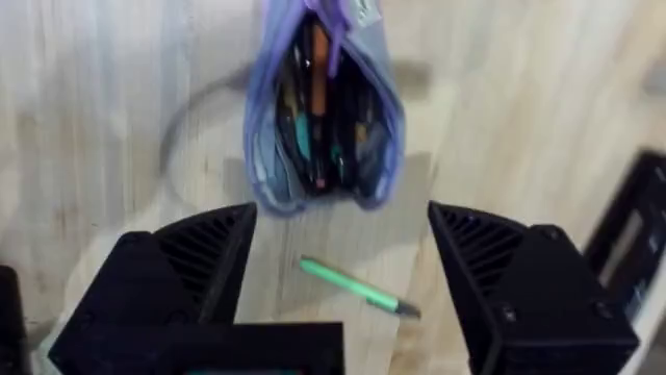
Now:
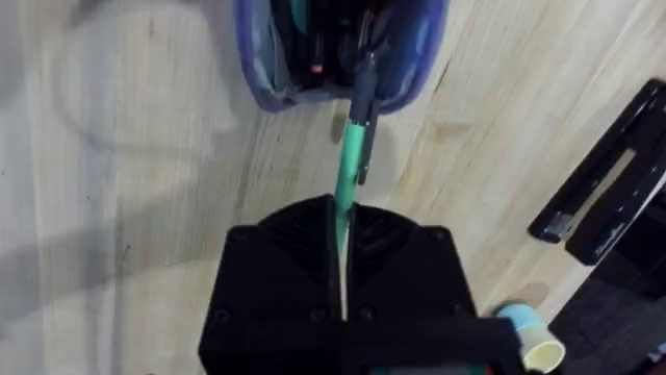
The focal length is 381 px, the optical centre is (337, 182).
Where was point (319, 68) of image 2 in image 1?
[323, 181]
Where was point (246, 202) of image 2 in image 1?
[284, 291]
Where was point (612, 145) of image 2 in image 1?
[619, 211]
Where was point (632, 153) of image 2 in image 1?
[639, 218]
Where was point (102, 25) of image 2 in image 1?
[174, 168]
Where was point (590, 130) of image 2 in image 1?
[593, 200]
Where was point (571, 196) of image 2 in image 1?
[592, 263]
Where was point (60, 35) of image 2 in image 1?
[148, 179]
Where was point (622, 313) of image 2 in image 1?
out of view
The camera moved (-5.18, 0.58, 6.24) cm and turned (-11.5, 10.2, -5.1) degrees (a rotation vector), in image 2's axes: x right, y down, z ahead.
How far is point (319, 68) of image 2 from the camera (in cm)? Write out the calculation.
Match in image 1: (323, 181)
Lens distortion: small
Corrected for the turn = (323, 181) rotated by (11.5, -10.2, 5.1) degrees = (256, 98)
Shift in x = 256 − 319 = -63 px
Pixels from centre = 256 − 337 = -81 px
Depth = (focal length × move right − pixels from centre × move ahead) / shift = (381 × (-5.18) − (-81) × 6.24) / (-63) = (-1973.58 − (-505.44)) / (-63) = -1468.14 / (-63) = 23.3 cm
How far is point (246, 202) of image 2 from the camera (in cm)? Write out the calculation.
Match in image 1: (284, 291)
Lens distortion: small
Corrected for the turn = (284, 291) rotated by (11.5, -10.2, 5.1) degrees = (209, 206)
Shift in x = 209 − 246 = -37 px
Pixels from centre = 209 − 337 = -128 px
Depth = (focal length × move right − pixels from centre × move ahead) / shift = (381 × (-5.18) − (-128) × 6.24) / (-37) = (-1973.58 − (-798.72)) / (-37) = -1174.86 / (-37) = 31.8 cm
